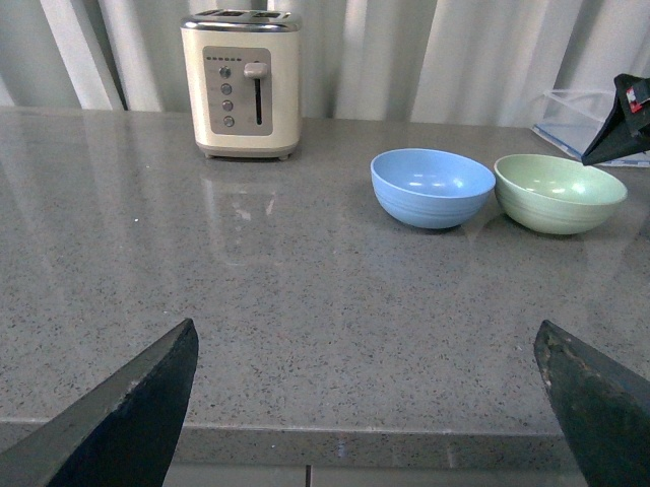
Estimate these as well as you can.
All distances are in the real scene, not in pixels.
pixel (382, 212)–pixel (175, 63) distance: 547 millimetres
depth order pixel (131, 386) vs pixel (382, 212) - farther: pixel (382, 212)
pixel (475, 453) observed depth: 242 millimetres
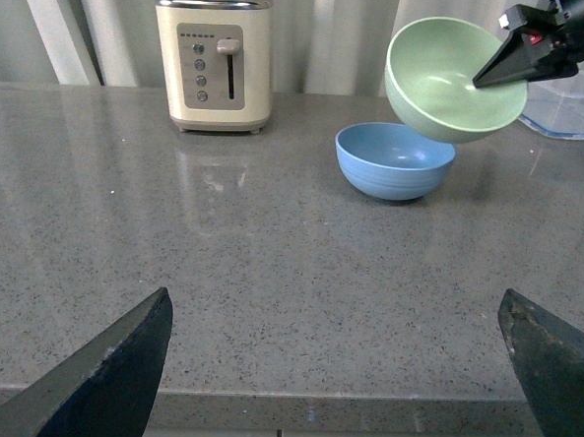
pixel (381, 428)–pixel (140, 33) distance: 790 millimetres
depth order pixel (381, 428) vs pixel (401, 151) - farther: pixel (401, 151)
pixel (140, 33) observed depth: 758 millimetres
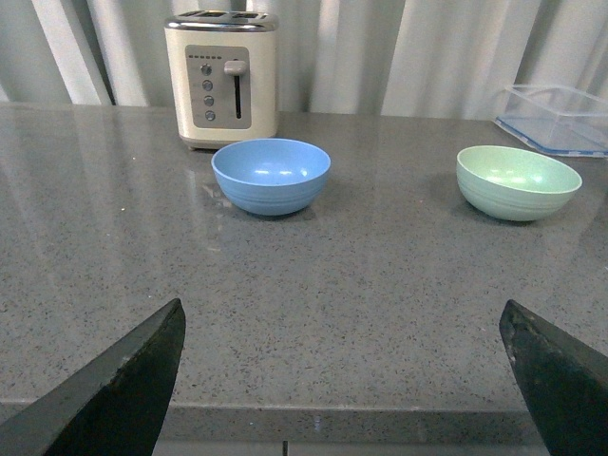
pixel (535, 328)–pixel (120, 123) distance: 788 millimetres
depth order pixel (471, 231) vs pixel (487, 171) - farther: pixel (487, 171)
pixel (120, 123) observed depth: 721 millimetres
